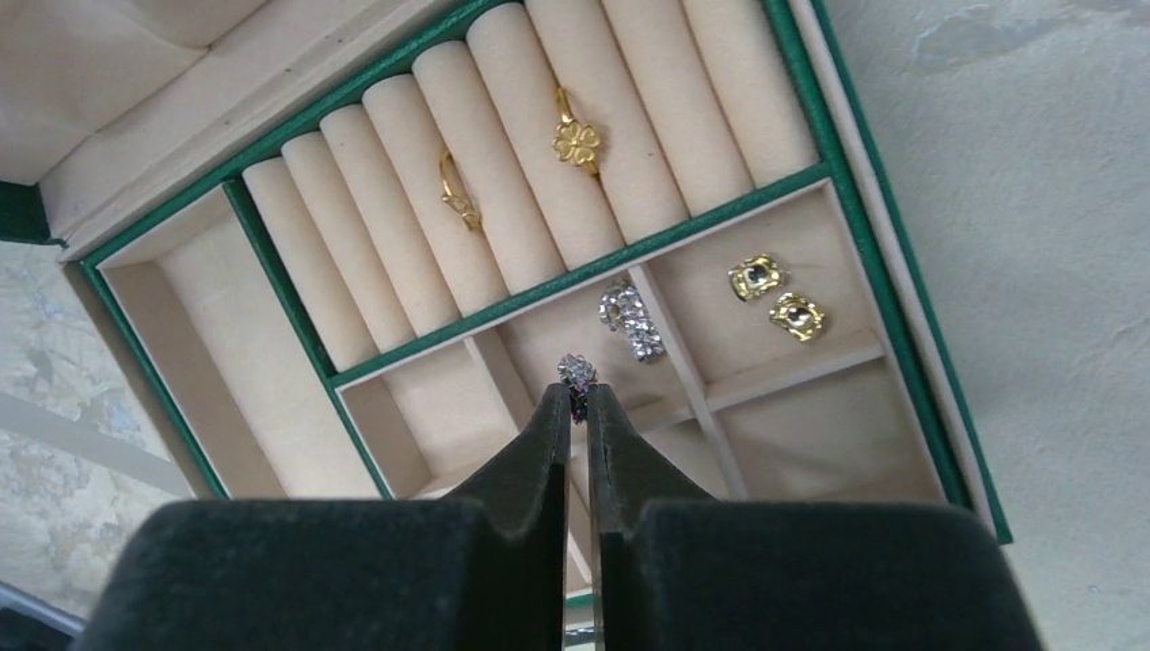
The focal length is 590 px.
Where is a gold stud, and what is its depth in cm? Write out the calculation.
Pixel: (756, 277)
Edge pixels: (732, 289), (778, 265)
Size in pixels = sqrt((778 - 732)**2 + (289 - 265)**2) = 52 px
Actual size ~ 1.2 cm
Depth = focal length * actual size / size in pixels = 590 * 1.2 / 52 = 13.6 cm
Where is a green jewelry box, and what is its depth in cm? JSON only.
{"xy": [189, 338], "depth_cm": 20.0}
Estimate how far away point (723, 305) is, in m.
0.150
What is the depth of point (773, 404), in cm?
15.2
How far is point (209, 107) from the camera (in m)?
0.156
